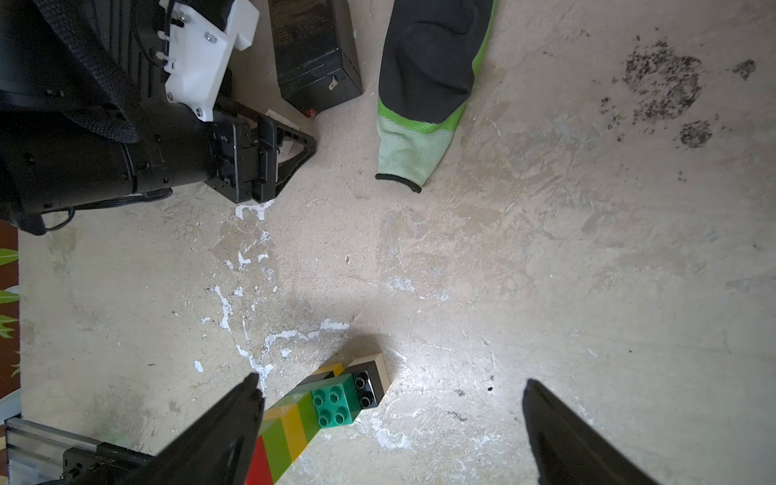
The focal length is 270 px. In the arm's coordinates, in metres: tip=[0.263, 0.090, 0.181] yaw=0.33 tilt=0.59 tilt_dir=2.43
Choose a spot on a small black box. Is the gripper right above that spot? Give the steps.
Small black box: pixel (316, 61)
Going straight down, the gripper lands at: (446, 306)
Offset right in the image ≈ -0.109 m
Offset up in the image ≈ 0.210 m
Image right, in the arm's axes = (cos(yaw), sin(yaw)) = (cos(0.33), sin(0.33)) = (0.946, 0.324)
Image up, in the arm's axes = (-sin(yaw), cos(yaw)) = (-0.324, 0.946)
Move = offset right × image right + offset up × image up = -0.109 × (0.946, 0.324) + 0.210 × (-0.324, 0.946) = (-0.171, 0.163) m
Target = tip + move = (0.263, 0.090) + (-0.171, 0.163) = (0.092, 0.253) m
Distance to move = √((-0.171)² + 0.163²) = 0.236 m
Lined up (within 0.02 m)? 0.236 ≥ 0.02, so no
